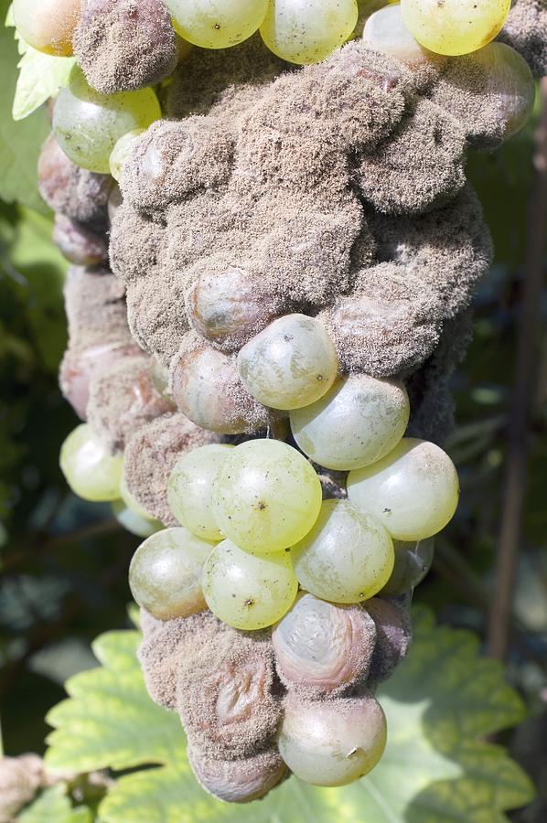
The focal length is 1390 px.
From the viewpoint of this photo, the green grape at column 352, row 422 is 187 millimetres away.
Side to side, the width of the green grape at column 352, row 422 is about 16 millimetres.
